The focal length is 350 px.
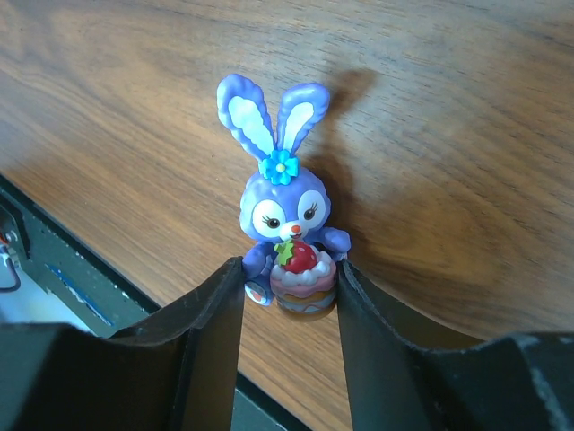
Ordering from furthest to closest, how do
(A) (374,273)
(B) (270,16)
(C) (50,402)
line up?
(A) (374,273)
(B) (270,16)
(C) (50,402)

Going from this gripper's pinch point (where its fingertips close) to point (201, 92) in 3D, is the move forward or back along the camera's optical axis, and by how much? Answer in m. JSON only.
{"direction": "forward", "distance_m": 0.021}

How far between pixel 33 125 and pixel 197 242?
19.7cm

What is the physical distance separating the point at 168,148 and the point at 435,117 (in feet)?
0.48

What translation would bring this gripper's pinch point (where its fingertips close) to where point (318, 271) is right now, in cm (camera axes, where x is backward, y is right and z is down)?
(2.8, 1.0, -0.1)

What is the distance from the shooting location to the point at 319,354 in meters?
0.20

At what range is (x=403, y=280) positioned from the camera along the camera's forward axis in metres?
0.15

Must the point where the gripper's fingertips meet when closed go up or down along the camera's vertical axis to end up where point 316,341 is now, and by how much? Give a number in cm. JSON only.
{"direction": "down", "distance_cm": 4.9}

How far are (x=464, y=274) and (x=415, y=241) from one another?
0.83 inches

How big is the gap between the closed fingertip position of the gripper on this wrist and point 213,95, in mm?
87

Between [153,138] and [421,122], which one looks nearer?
[421,122]

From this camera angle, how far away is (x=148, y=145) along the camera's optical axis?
0.694ft

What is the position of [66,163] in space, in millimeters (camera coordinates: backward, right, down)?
(-286, -186, -47)

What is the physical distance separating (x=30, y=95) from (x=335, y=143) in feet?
0.88

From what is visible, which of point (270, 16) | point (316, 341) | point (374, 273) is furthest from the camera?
point (316, 341)

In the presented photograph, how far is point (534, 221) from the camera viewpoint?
4.37 inches

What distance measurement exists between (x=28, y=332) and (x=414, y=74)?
11.9 centimetres

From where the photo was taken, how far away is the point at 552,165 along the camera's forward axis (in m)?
0.10

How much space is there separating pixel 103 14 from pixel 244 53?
10.0 cm

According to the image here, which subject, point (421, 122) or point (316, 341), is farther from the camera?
point (316, 341)

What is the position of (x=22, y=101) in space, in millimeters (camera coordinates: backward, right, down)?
(-287, -224, -98)

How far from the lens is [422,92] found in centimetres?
11.5

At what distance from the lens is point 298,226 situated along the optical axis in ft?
0.41

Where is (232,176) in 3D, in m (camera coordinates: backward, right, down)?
(-0.181, -0.031, -0.023)

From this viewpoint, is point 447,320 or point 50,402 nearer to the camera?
point 50,402

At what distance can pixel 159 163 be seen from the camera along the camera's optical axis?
8.39 inches

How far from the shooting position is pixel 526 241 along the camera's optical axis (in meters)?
0.12
